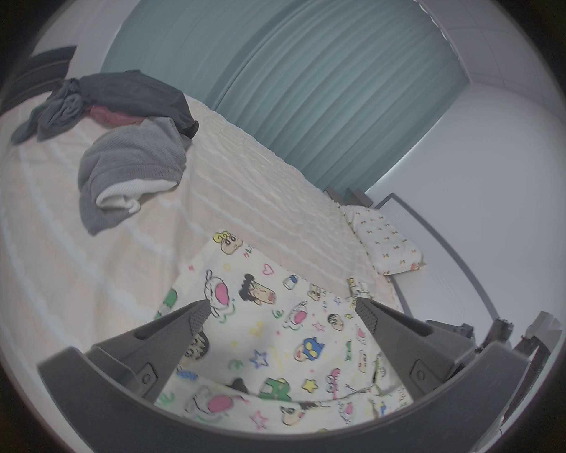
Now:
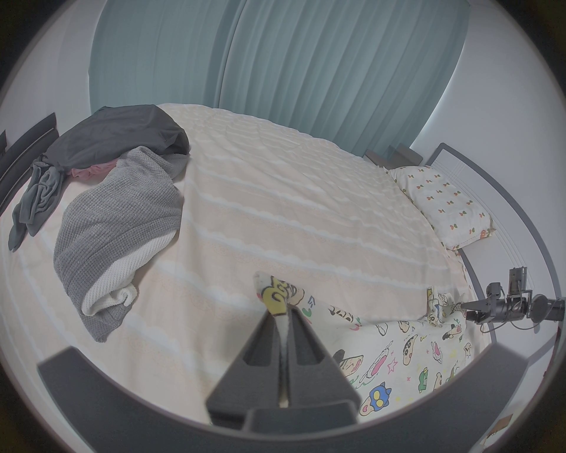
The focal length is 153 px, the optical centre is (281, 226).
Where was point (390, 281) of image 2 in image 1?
[318, 268]
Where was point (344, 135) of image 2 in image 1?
[313, 168]
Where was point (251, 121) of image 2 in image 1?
[239, 133]
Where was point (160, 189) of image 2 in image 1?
[178, 151]
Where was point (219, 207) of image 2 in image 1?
[207, 182]
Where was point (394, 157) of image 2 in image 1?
[350, 197]
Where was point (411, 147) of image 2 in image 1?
[366, 192]
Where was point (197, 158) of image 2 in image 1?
[196, 145]
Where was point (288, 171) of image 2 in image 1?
[259, 179]
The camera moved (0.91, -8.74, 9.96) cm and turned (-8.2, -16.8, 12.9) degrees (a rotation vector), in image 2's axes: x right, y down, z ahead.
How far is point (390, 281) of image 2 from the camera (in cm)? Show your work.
Match in image 1: (318, 268)
Lens distortion: too large to triangulate
Estimated depth ≈ 25.2 cm
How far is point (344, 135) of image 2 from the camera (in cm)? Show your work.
Match in image 1: (313, 168)
Lens distortion: too large to triangulate
Estimated depth ≈ 112.0 cm
